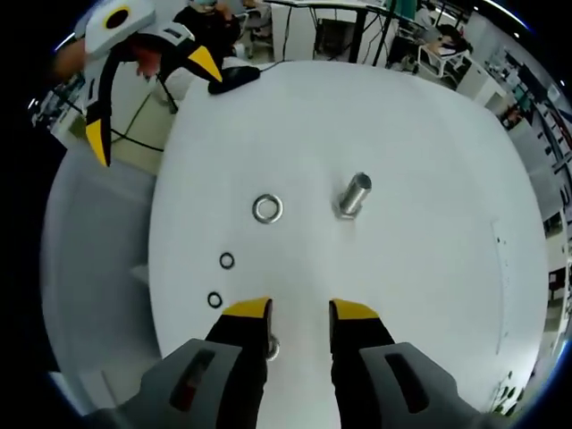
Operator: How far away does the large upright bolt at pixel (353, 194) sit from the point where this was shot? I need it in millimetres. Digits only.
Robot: 167
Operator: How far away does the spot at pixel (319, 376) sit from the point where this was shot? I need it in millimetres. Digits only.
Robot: 154
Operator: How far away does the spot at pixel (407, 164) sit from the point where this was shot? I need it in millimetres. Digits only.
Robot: 239
